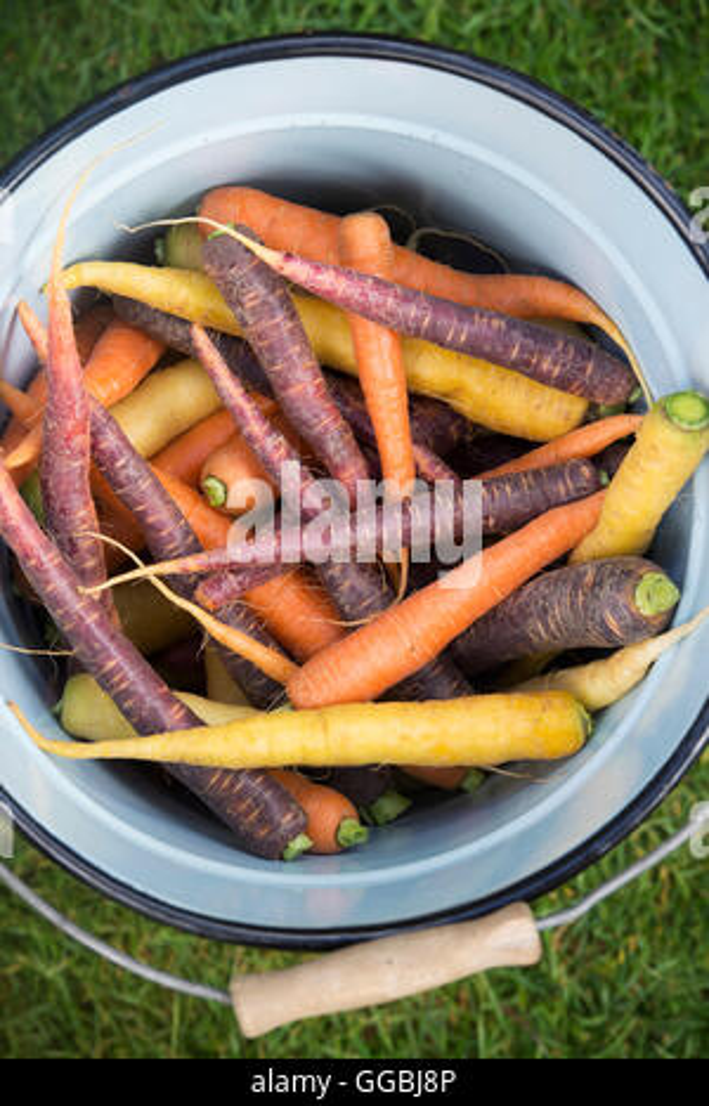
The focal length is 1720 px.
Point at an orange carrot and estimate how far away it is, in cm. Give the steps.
Pixel: (407, 263)
Edges: (204, 202), (620, 334)
Size in the image = sqrt((620 - 204)^2 + (334 - 202)^2) = 436 px
True size: about 15.4 cm
Depth = focal length * true size / size in the image = 1720 * 15.4 / 436 = 60.8 cm
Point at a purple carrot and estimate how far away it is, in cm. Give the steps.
Pixel: (402, 525)
Edges: (161, 573), (596, 478)
Size in the image = sqrt((596 - 161)^2 + (573 - 478)^2) = 445 px
True size: about 15.3 cm
Depth = focal length * true size / size in the image = 1720 * 15.3 / 445 = 59.1 cm
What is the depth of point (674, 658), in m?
0.557
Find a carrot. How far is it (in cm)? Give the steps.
Pixel: (365, 736)
Edges: (38, 745), (587, 726)
Size in the image = sqrt((587 - 38)^2 + (745 - 726)^2) = 549 px
True size: about 18.2 cm
Depth = focal length * true size / size in the image = 1720 * 18.2 / 549 = 57.0 cm
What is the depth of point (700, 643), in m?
0.550
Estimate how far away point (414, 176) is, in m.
0.600
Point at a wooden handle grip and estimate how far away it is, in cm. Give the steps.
Pixel: (384, 970)
Edges: (235, 1010), (537, 932)
Size in the image = sqrt((537 - 235)^2 + (1010 - 932)^2) = 312 px
True size: about 10.2 cm
Depth = focal length * true size / size in the image = 1720 * 10.2 / 312 = 56.2 cm
